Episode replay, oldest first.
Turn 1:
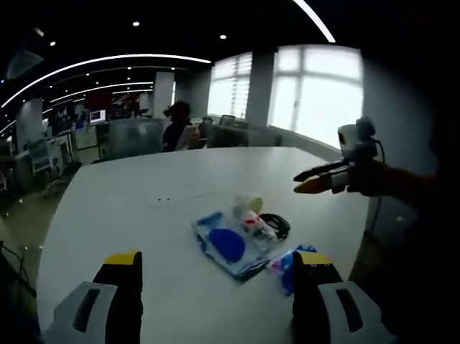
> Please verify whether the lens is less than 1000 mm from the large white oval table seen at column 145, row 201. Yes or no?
yes
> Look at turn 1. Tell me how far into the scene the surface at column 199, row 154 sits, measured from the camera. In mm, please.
1079 mm
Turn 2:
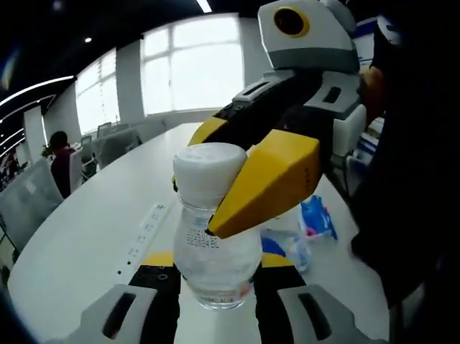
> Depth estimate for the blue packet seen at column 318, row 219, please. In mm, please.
324 mm
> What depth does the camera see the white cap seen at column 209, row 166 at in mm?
54 mm
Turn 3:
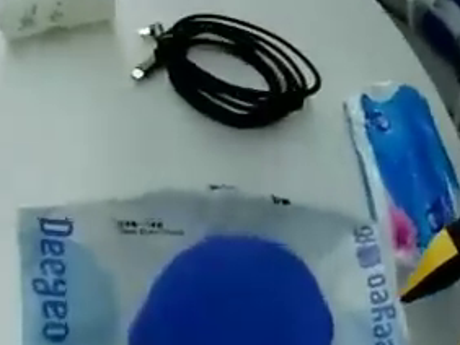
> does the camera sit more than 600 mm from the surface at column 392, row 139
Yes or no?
no
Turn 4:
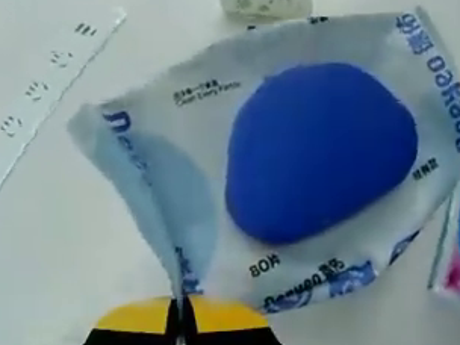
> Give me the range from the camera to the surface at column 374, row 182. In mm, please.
132 mm
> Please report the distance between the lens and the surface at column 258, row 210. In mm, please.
119 mm
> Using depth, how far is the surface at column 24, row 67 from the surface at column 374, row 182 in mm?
345 mm
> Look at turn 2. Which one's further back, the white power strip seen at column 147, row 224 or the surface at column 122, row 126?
the surface at column 122, row 126
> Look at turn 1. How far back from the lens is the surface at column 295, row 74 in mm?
2208 mm
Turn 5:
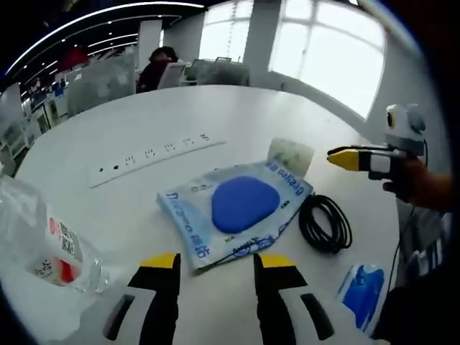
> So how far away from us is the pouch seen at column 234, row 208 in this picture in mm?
198 mm
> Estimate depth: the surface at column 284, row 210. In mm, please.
213 mm
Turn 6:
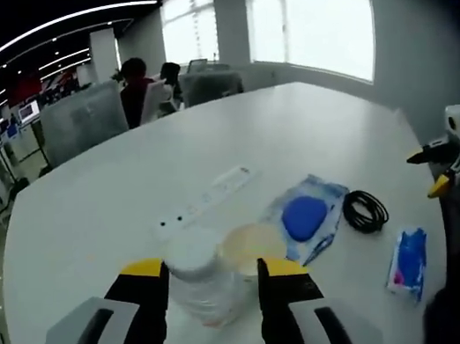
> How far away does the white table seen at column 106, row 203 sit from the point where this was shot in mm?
385 mm
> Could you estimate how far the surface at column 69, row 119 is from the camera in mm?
634 mm
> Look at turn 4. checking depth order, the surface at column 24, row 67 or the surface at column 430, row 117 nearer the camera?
the surface at column 430, row 117
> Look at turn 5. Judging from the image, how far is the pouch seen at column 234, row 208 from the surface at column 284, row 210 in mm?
78 mm
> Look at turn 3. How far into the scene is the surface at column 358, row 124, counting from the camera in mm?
270 mm
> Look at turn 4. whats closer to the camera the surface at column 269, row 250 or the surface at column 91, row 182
the surface at column 269, row 250
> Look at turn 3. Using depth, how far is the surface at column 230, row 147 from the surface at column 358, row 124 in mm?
121 mm
